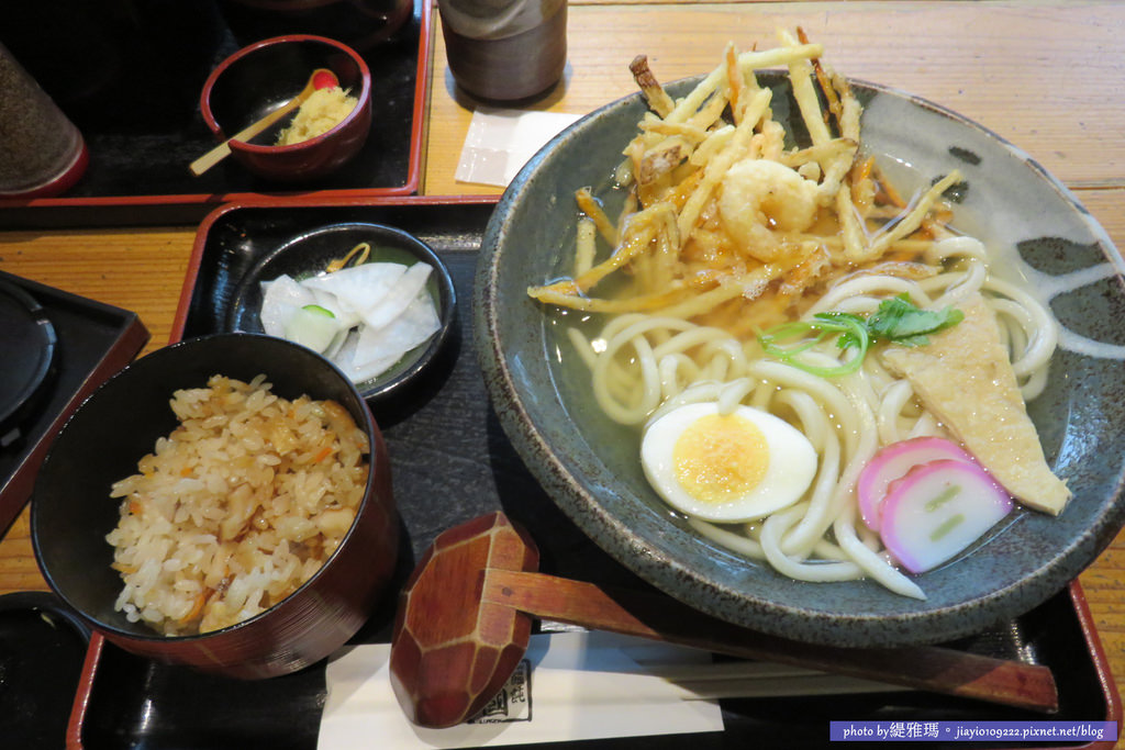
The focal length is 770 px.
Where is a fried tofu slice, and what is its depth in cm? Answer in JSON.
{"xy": [981, 404], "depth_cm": 24.7}
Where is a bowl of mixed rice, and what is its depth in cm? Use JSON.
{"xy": [221, 508], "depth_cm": 23.2}
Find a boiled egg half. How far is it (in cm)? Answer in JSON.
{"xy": [725, 461], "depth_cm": 24.8}
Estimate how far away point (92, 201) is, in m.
0.355
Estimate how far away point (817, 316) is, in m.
0.276
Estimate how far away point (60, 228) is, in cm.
36.5
